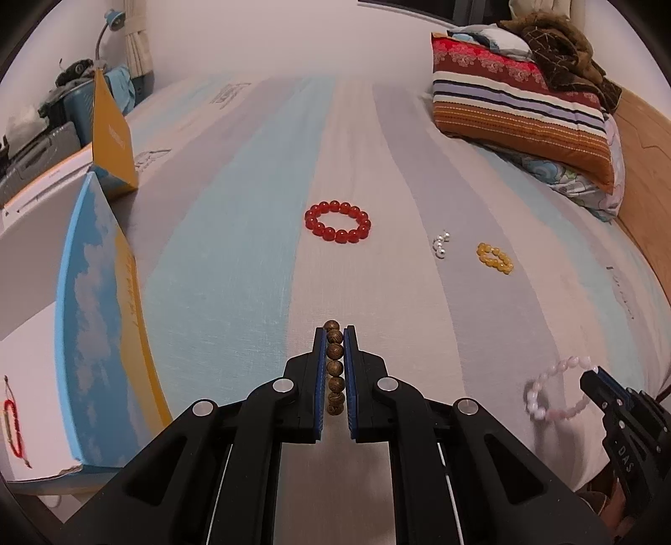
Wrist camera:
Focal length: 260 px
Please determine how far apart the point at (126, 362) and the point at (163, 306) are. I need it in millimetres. 87 millimeters or so.
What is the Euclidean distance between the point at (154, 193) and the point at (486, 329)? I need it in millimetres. Around 480 millimeters.
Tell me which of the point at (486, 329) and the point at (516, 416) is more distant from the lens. The point at (486, 329) is the more distant one.
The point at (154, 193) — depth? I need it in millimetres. Roughly 317 millimeters from the viewpoint.
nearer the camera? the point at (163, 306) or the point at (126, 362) Pretty sure it's the point at (126, 362).
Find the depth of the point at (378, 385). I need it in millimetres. I'd say 74 millimeters.
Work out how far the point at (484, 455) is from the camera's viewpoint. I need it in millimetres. 42 millimeters or so.
